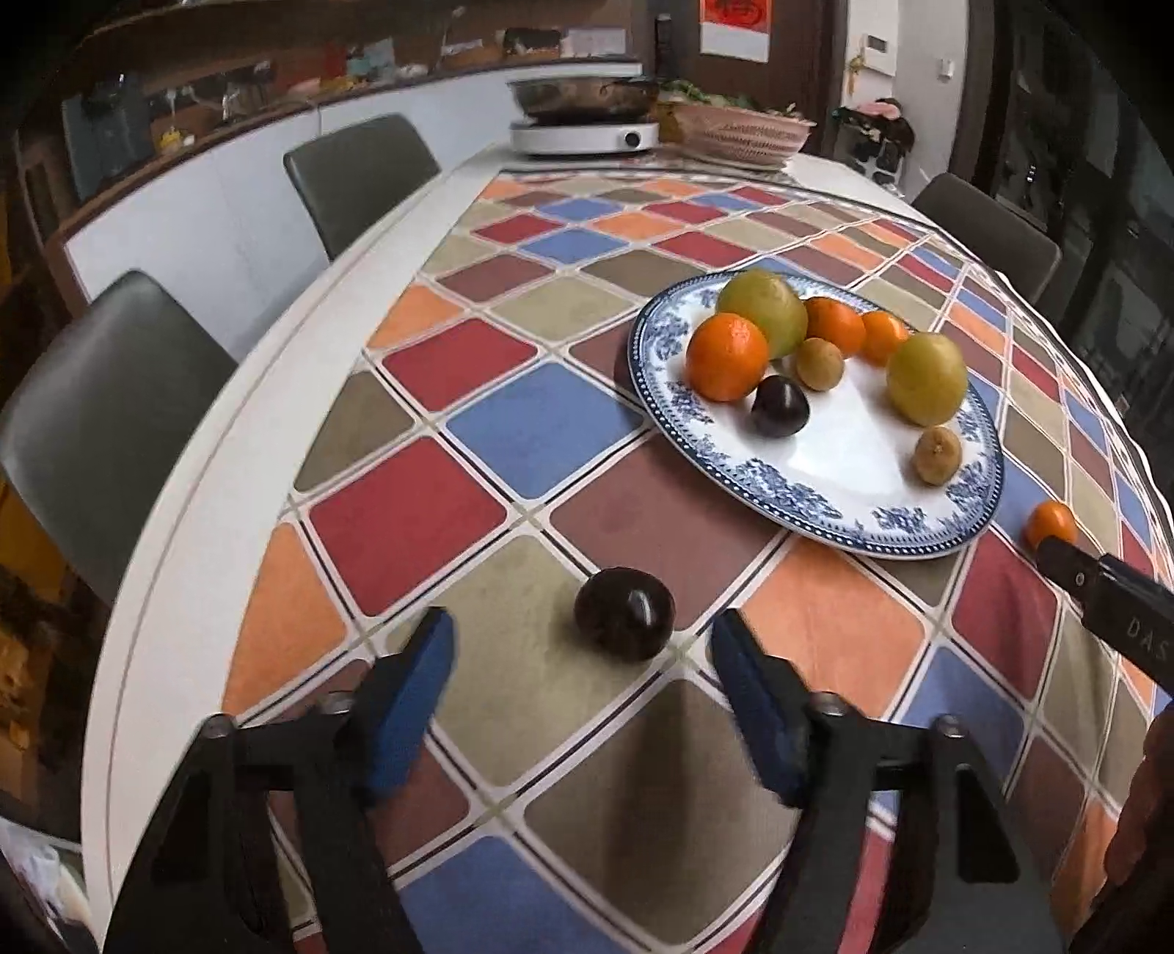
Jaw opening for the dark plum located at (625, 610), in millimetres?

Somewhere near 30 millimetres.

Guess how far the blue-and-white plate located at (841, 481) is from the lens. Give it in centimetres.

Approximately 17.0 centimetres.

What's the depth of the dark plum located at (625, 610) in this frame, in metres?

Its depth is about 0.124 metres.

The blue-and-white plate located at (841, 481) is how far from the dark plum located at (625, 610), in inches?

~4.6 inches

